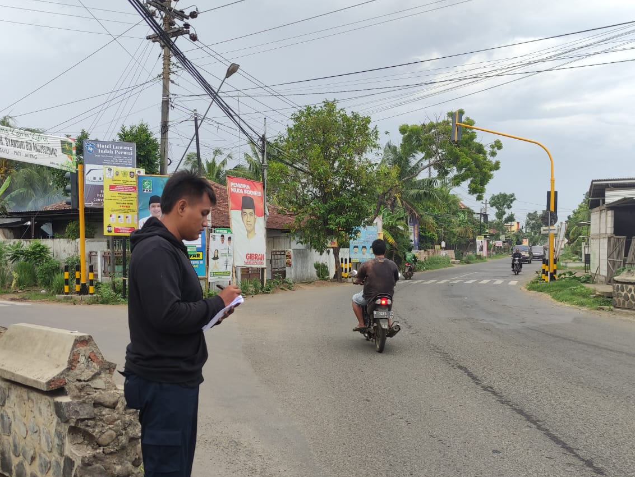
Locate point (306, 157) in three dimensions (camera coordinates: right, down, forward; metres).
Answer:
(-0.53, -3.58, 26.45)

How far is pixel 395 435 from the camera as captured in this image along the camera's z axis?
16.7 ft

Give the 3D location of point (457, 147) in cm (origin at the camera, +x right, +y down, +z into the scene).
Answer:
(955, -615, 4073)

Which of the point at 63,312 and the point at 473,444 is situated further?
the point at 63,312

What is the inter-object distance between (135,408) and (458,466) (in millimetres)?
2671

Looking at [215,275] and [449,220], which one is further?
[449,220]

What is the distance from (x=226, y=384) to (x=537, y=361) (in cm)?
437

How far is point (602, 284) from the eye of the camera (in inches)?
790

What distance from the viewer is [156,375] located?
2.59 m

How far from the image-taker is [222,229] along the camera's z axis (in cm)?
1871

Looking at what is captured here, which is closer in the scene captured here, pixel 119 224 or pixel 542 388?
pixel 542 388

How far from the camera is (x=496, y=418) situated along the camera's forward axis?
554 centimetres

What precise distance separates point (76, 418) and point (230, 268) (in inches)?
623

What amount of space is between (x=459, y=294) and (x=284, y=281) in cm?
736

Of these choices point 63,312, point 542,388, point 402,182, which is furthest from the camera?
point 402,182

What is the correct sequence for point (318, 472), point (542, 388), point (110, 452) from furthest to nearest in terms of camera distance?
point (542, 388) > point (318, 472) > point (110, 452)

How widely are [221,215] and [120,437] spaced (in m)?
20.4

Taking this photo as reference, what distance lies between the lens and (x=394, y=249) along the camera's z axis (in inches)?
1309

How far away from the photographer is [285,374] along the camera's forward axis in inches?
302

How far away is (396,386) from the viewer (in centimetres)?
689

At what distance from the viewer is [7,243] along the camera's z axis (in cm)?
2111

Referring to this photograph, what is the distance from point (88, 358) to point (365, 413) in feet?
10.3

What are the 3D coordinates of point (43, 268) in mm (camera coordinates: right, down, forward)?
(-9072, 998, 19152)
